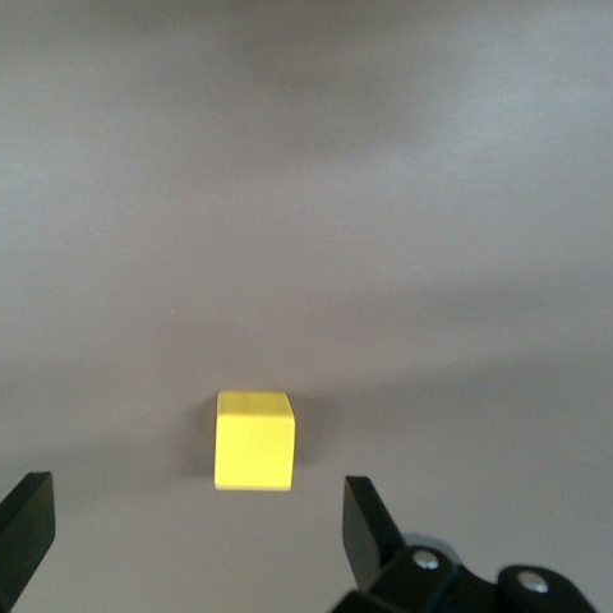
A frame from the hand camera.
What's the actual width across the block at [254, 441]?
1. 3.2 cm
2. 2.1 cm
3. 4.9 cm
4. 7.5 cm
3.
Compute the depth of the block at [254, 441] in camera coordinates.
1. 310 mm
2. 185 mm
1.
